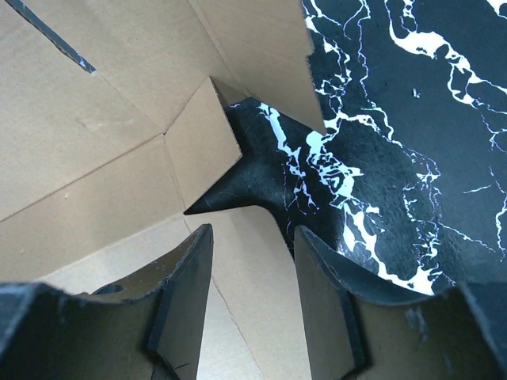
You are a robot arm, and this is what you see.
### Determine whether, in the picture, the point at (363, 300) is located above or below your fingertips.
below

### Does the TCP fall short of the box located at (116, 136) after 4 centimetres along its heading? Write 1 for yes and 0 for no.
1

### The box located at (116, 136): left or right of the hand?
left

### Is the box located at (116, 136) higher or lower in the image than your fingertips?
higher

